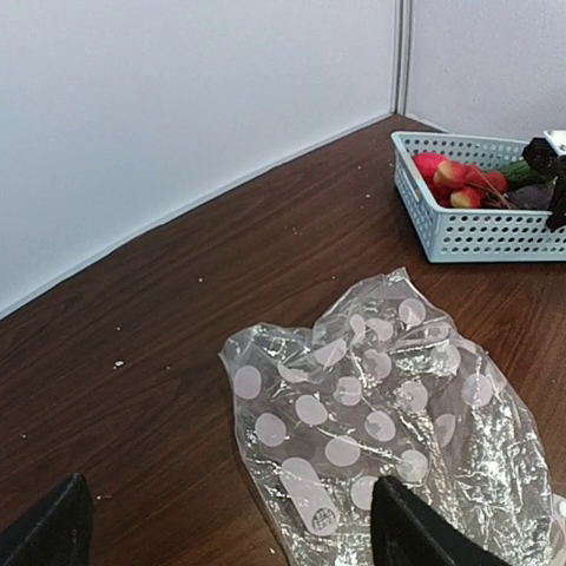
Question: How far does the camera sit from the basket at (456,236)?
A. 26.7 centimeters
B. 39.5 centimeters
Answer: B

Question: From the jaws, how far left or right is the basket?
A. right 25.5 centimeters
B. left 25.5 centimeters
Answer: A

